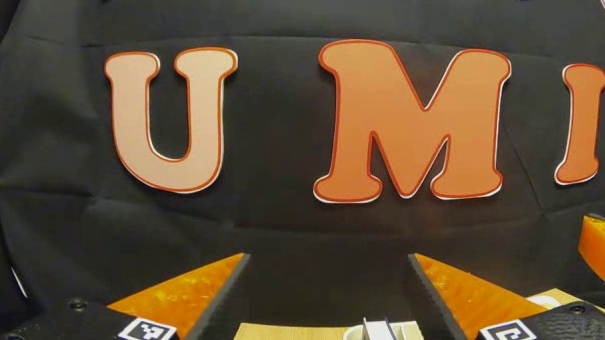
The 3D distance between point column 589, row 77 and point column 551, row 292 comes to sixty-four centimetres.
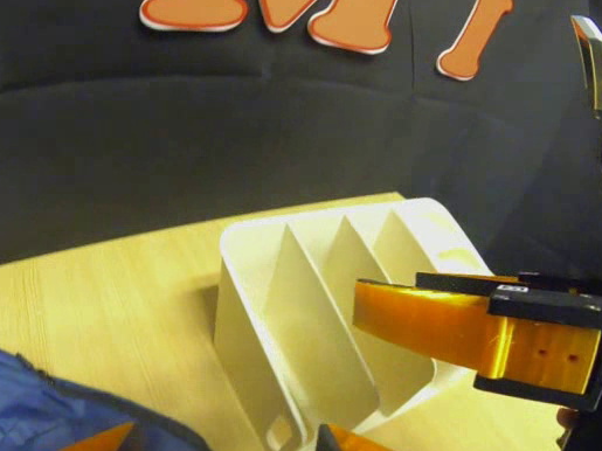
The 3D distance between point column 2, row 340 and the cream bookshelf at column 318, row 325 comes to forty-two centimetres.
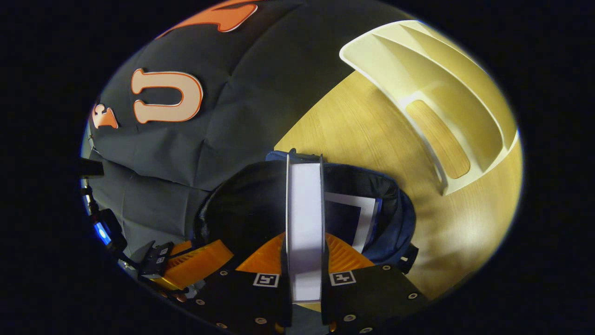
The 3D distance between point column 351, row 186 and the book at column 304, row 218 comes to twenty centimetres.
